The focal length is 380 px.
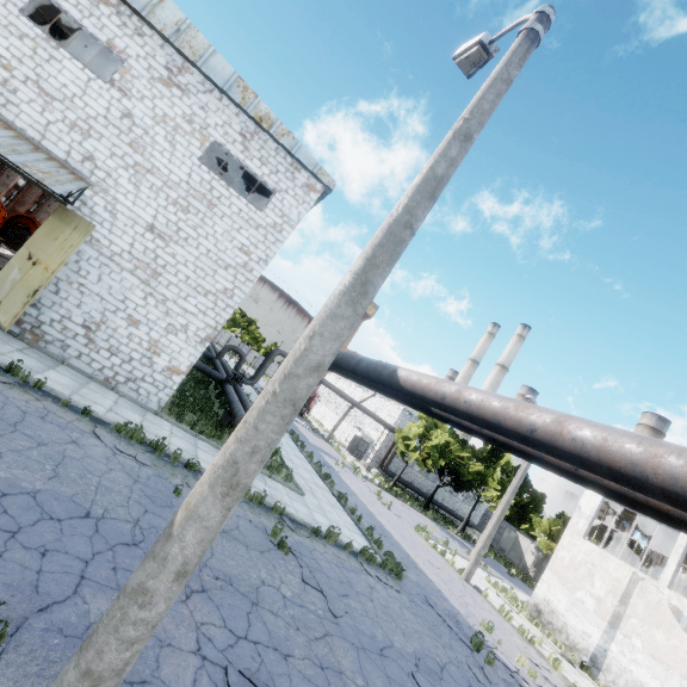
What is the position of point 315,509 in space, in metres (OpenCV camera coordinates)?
(-1.11, 6.59, 15.38)

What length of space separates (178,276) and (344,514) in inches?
490

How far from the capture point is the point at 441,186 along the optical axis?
3935mm

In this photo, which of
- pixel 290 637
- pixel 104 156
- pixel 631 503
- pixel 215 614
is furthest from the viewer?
pixel 104 156

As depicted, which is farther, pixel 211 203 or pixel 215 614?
pixel 211 203

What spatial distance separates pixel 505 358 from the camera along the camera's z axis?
6416 cm

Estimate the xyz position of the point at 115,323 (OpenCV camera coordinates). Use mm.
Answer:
(-8033, -714, 13416)

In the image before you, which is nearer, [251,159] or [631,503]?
[631,503]

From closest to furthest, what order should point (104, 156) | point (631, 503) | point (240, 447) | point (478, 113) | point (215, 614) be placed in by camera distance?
1. point (240, 447)
2. point (478, 113)
3. point (631, 503)
4. point (215, 614)
5. point (104, 156)

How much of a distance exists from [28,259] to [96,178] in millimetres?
3468

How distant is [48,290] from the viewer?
1263 cm

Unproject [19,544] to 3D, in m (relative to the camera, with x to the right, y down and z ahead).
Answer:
(-4.32, 2.67, 5.18)

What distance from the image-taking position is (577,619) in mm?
19701

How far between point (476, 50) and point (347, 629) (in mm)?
11473

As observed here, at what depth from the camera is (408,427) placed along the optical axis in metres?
38.3

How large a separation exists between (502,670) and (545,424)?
11905 millimetres

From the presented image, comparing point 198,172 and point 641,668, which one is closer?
point 198,172

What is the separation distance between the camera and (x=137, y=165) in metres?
13.2

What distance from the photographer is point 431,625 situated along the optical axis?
1180 centimetres

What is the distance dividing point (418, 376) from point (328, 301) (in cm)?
439

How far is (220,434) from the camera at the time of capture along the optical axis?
15830 mm

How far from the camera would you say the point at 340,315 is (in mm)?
3597

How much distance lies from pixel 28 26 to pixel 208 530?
16.9 metres
